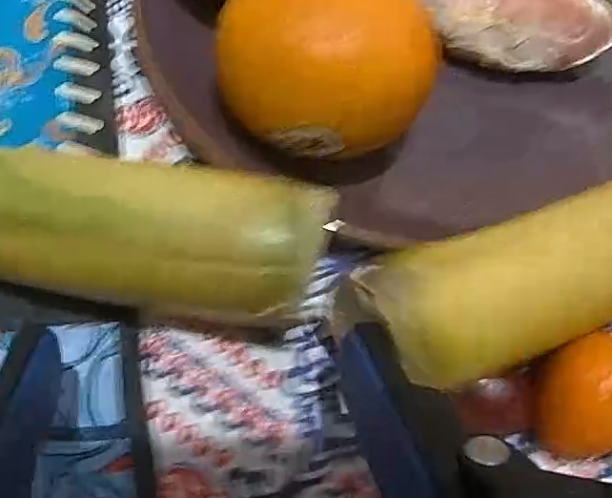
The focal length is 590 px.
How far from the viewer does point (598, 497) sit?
7.4cm

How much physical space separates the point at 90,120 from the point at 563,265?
0.438 ft

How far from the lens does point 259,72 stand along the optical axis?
0.468 ft

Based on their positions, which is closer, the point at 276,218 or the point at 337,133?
the point at 276,218

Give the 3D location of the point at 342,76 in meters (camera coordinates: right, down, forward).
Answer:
(0.010, -0.042, 0.140)

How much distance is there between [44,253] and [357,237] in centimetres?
7.9

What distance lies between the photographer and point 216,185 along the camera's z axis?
122mm

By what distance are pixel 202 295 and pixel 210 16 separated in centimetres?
10.7

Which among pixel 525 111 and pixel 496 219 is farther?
pixel 525 111

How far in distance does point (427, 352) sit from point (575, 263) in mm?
40

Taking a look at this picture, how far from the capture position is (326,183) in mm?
167

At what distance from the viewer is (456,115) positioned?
7.51 inches

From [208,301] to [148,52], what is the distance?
0.086m

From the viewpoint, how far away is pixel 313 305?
0.504 ft

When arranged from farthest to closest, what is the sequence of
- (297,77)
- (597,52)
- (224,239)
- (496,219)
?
(597,52) > (496,219) > (297,77) > (224,239)

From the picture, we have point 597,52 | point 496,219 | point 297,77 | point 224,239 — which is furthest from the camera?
point 597,52

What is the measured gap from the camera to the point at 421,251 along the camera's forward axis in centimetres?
13.1

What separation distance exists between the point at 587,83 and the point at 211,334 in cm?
16.5

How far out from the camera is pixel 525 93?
0.199 meters

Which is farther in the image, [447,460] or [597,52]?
[597,52]

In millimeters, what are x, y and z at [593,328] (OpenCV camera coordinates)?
(74, 21, 136)

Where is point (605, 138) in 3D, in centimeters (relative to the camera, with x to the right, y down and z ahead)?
(10.7, -3.5, 18.4)

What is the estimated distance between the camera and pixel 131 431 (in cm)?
13.3
